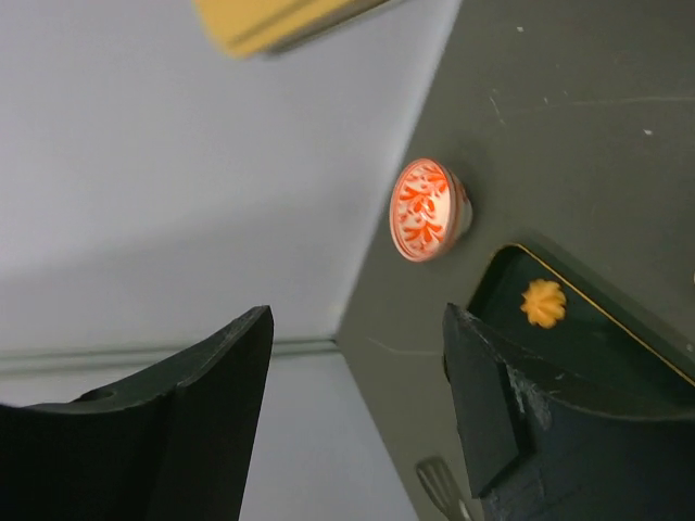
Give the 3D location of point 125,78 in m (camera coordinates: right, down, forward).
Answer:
(-0.249, -0.199, 0.459)

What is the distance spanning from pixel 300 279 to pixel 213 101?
318 mm

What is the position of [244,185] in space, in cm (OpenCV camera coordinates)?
(-14.9, -10.5, 58.3)

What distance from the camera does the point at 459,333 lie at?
12.5cm

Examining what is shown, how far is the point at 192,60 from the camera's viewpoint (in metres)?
0.47

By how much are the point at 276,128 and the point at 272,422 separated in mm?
438

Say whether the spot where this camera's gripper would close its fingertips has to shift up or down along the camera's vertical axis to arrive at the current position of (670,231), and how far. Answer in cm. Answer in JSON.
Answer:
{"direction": "up", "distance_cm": 4.0}

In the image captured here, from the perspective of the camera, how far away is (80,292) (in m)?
0.59

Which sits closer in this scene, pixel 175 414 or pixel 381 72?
pixel 175 414

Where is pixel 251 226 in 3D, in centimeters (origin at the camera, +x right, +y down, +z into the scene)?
(-14.9, -5.1, 62.4)

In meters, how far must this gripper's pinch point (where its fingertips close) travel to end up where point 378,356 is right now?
0.53

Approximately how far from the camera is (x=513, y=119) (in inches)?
17.06

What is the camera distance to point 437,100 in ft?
1.79

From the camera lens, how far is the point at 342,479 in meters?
0.61

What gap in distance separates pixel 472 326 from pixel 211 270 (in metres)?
0.58

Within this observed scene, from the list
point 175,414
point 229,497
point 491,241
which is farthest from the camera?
point 491,241

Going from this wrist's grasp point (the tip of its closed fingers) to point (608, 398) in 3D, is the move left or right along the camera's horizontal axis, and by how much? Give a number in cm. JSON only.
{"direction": "right", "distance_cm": 4.2}

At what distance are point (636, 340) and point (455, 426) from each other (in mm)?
253

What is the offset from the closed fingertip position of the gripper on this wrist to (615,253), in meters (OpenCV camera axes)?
(0.209, -0.025, 0.187)

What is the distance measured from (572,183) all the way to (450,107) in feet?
0.68

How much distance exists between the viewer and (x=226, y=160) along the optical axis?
0.55m

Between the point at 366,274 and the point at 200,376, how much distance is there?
24.34 inches

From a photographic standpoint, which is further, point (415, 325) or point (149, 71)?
point (415, 325)

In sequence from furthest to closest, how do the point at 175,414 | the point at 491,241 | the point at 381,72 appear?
the point at 381,72 → the point at 491,241 → the point at 175,414

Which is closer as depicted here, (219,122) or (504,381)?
(504,381)

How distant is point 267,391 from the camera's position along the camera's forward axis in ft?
2.31

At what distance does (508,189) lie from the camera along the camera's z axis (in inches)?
17.18
